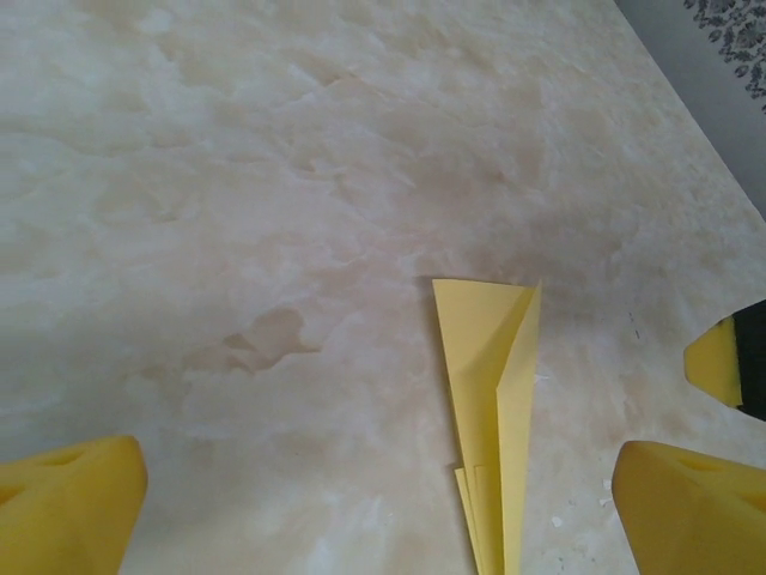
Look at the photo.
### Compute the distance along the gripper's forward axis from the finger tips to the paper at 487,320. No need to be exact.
7 in

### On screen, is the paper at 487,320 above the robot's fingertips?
yes

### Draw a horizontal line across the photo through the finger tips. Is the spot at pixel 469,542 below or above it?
below

